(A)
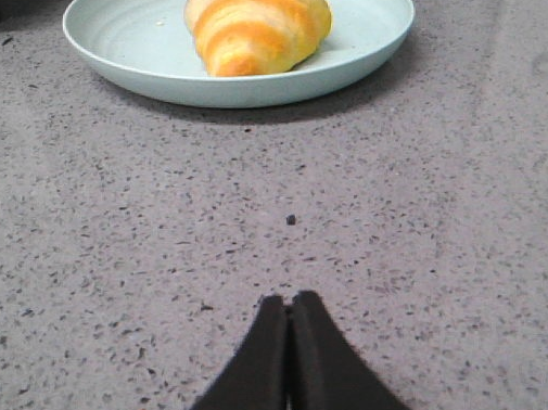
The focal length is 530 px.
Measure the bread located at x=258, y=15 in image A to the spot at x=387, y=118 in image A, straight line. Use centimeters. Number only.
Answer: 8.6
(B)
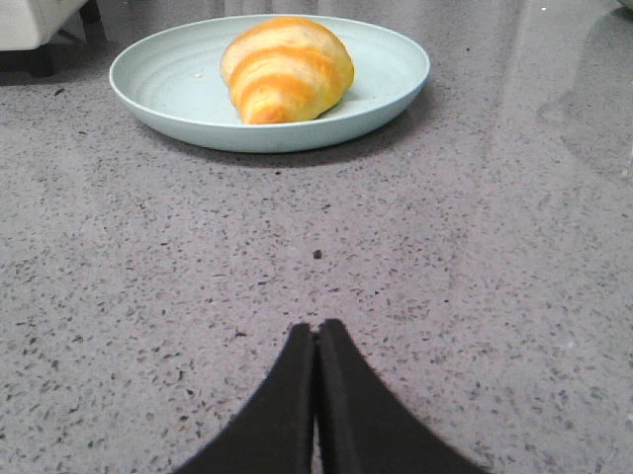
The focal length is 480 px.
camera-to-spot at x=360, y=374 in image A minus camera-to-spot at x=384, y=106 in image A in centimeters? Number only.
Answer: -18.9
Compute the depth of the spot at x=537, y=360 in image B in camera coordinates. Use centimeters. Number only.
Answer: 16.0
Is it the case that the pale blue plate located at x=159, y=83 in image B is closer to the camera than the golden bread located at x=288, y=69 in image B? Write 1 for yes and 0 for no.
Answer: 0
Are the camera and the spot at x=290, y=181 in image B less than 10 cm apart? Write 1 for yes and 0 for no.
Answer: 0
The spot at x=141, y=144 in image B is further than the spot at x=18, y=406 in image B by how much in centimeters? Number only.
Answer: 13.3
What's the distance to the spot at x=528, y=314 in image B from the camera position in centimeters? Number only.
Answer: 17.6
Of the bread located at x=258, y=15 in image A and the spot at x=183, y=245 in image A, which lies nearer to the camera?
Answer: spot at x=183, y=245 in image A
